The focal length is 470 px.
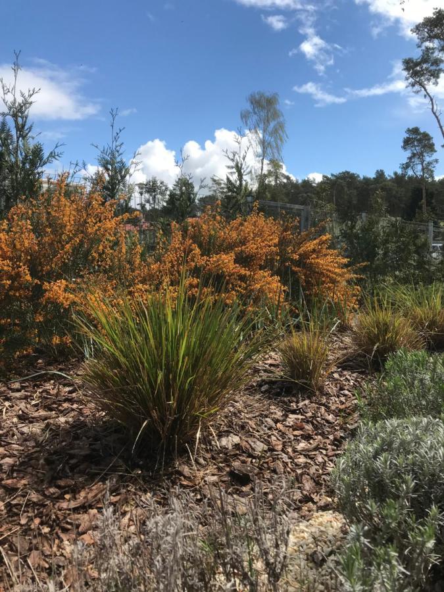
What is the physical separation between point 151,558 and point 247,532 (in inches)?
13.1

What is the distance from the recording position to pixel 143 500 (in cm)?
222

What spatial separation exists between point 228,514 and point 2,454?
4.98ft

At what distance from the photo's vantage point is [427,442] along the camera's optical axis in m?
1.81

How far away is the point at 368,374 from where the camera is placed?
4.25m

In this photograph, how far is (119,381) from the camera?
2.64 m

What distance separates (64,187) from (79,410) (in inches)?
109

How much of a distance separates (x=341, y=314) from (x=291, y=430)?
2609 mm

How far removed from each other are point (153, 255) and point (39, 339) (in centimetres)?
188

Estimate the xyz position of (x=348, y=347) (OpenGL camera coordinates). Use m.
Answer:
(1.26, -0.52, -4.74)

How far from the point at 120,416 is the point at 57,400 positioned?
0.86m

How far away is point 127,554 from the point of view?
5.17 ft

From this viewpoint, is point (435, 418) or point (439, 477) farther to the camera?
point (435, 418)

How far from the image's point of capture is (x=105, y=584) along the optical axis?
1443 mm

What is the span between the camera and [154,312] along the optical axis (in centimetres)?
276

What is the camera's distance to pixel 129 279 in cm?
452

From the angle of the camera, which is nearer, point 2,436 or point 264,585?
point 264,585

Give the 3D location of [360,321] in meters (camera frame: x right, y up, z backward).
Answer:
(1.38, -0.26, -4.74)

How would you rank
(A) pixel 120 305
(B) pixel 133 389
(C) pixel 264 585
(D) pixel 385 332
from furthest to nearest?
(D) pixel 385 332, (A) pixel 120 305, (B) pixel 133 389, (C) pixel 264 585

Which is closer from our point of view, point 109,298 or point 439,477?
point 439,477

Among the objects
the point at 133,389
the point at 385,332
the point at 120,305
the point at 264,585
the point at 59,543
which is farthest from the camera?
the point at 385,332

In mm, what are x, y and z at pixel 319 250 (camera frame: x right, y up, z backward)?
(1345, 632, -6539)

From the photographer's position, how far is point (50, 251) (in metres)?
4.27
